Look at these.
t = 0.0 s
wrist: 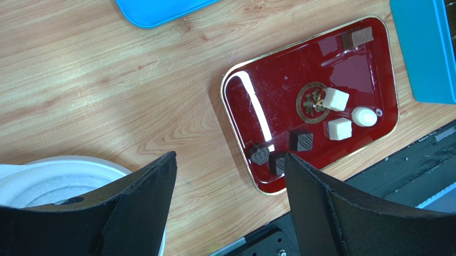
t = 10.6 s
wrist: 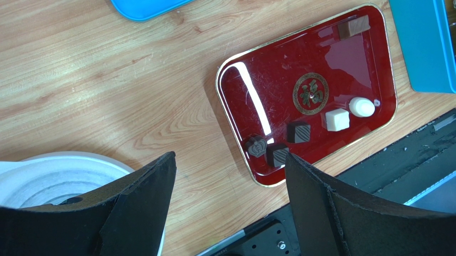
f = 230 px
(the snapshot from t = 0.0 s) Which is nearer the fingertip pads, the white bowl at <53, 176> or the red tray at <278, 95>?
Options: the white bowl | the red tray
the red tray
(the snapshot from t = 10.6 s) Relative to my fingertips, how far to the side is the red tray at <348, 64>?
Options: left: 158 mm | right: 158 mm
right: 158 mm
